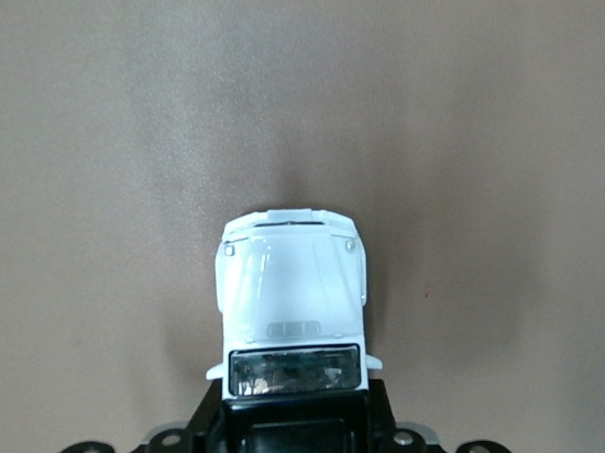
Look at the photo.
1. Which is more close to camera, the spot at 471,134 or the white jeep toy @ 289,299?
white jeep toy @ 289,299
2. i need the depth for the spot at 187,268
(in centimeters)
16.2
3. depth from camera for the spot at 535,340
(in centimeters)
16.6
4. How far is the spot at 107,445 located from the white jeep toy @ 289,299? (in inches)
2.5
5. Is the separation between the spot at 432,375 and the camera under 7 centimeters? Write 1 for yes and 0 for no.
0
